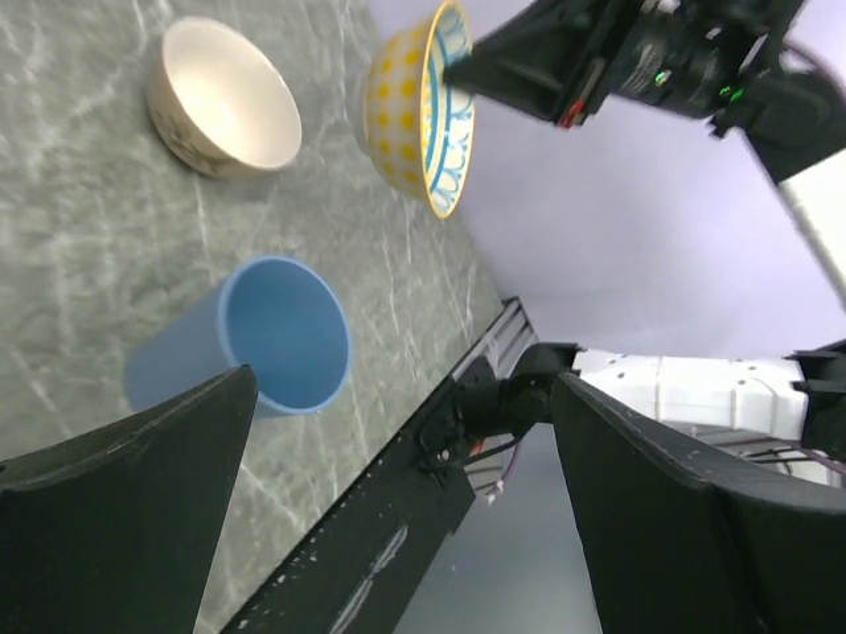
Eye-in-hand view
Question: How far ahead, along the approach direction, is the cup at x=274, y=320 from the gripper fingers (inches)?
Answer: 4.9 inches.

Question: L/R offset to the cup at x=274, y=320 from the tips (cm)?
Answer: 8.8 centimetres left.

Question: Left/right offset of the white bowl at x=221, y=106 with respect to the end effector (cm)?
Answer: 15.8 centimetres left.

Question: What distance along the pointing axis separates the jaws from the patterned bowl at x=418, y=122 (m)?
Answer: 0.163 metres.

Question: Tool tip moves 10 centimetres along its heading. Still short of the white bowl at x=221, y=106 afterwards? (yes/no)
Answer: Yes.

